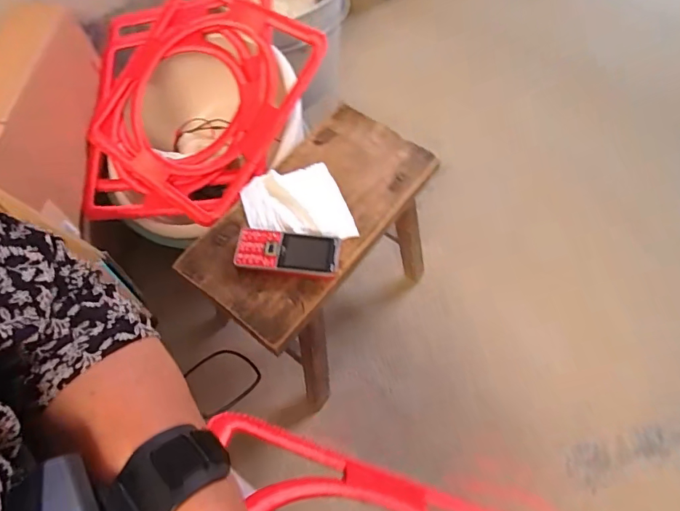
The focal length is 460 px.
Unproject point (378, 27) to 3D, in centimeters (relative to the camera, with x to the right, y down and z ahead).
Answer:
(11.3, -67.0, 134.7)

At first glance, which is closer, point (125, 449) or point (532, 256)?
point (125, 449)

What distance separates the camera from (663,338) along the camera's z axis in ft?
2.877

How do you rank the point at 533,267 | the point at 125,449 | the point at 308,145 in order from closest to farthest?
the point at 125,449 → the point at 308,145 → the point at 533,267

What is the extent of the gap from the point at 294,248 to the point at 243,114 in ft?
0.954

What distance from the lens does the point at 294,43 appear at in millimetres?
968

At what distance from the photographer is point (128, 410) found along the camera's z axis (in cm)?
22.8

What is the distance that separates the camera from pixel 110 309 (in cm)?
26.0

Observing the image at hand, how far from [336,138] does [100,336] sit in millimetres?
505

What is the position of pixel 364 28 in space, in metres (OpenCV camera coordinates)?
(0.072, -0.663, 1.336)

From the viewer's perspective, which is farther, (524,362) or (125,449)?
(524,362)

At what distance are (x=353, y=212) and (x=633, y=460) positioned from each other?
0.618 metres

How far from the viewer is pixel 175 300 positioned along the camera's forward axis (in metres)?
0.851

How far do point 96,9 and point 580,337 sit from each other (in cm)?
110.7

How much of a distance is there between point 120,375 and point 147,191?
559 mm

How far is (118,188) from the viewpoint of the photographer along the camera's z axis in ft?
2.581

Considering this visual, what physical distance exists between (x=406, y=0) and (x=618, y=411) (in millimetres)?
1251

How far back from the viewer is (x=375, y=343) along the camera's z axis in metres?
0.852

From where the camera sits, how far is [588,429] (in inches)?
30.56

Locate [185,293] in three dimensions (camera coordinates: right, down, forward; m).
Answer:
(-0.289, 0.072, 0.853)

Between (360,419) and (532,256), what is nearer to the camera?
(360,419)

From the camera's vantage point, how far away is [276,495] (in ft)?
1.138

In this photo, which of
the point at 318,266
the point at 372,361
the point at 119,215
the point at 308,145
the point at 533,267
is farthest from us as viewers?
the point at 533,267
